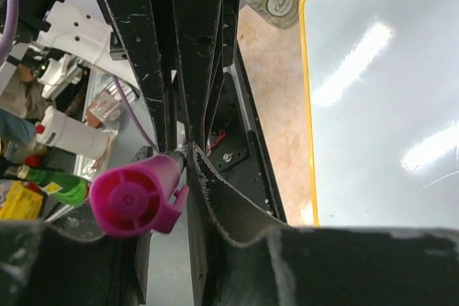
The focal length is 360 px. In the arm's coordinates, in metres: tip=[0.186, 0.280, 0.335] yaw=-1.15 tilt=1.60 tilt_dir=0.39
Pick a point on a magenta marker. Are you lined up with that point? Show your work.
Magenta marker: at (131, 194)
Where the gripper would land if lowered vertically: (429, 296)
Error right in the picture: about 0.042 m, after correcting for the viewing angle (in raw pixels, the point is left of the landing spot)
Error up in the picture: about -0.054 m, after correcting for the viewing angle (in raw pixels, the point is above the landing spot)
Picture right, in the arm's axes = (cos(yaw), sin(yaw)) = (cos(-1.15), sin(-1.15)) = (0.408, -0.913)
Picture up, in the arm's axes = (-sin(yaw), cos(yaw)) = (0.913, 0.408)
Move = error right * picture right + error up * picture up = 0.042 * (0.408, -0.913) + (-0.054) * (0.913, 0.408) = (-0.032, -0.060) m
Goal = tip + move = (0.186, 0.280) + (-0.032, -0.060) = (0.154, 0.220) m
Distance to move = sqrt((-0.032)^2 + (-0.060)^2) = 0.068 m
Lined up (within 0.02 m)? 0.068 >= 0.02, so no
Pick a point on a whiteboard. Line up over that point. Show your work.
Whiteboard: at (386, 27)
Where the gripper would land if lowered vertically: (429, 296)
Error right in the picture: about 0.087 m, after correcting for the viewing angle (in raw pixels, the point is left of the landing spot)
Error up in the picture: about 0.174 m
Picture right, in the arm's axes = (cos(yaw), sin(yaw)) = (cos(-1.15), sin(-1.15)) = (0.408, -0.913)
Picture up, in the arm's axes = (-sin(yaw), cos(yaw)) = (0.913, 0.408)
Move = error right * picture right + error up * picture up = 0.087 * (0.408, -0.913) + 0.174 * (0.913, 0.408) = (0.194, -0.008) m
Goal = tip + move = (0.186, 0.280) + (0.194, -0.008) = (0.380, 0.272) m
Distance to move = sqrt(0.194^2 + (-0.008)^2) = 0.194 m
Lined up to begin with (within 0.02 m)? 0.194 >= 0.02, so no
